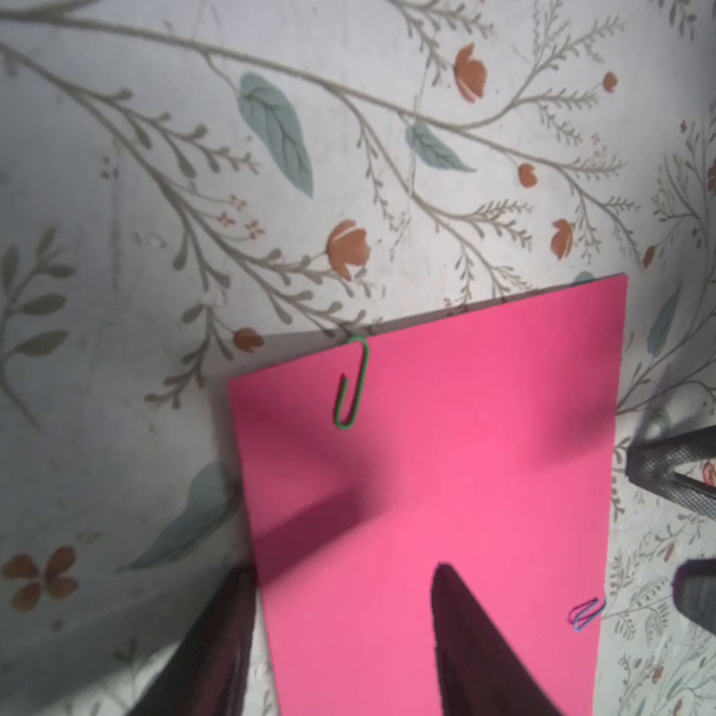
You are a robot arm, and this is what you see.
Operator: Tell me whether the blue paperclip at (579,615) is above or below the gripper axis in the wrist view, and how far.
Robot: down by 8.5 centimetres
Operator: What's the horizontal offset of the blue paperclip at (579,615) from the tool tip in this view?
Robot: right by 10.5 centimetres
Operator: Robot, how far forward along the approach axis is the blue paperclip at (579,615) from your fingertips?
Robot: 4.6 centimetres
